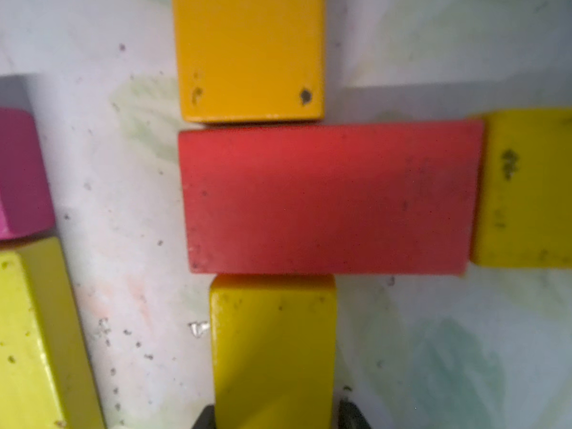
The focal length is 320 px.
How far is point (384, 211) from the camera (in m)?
0.065
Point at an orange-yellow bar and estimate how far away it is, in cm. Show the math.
Location: (248, 26)
Edge pixels: (174, 29), (325, 29)
Size in the image = 325 - 174 = 151 px
True size ≈ 2.8 cm
Distance from the camera = focal length × true size / size in the image = 320 × 2.8 / 151 = 5.9 cm
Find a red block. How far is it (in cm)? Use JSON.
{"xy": [328, 197], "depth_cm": 6.6}
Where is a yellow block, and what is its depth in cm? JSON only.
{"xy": [272, 358], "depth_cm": 7.5}
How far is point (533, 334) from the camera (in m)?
0.083
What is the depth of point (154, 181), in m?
0.084
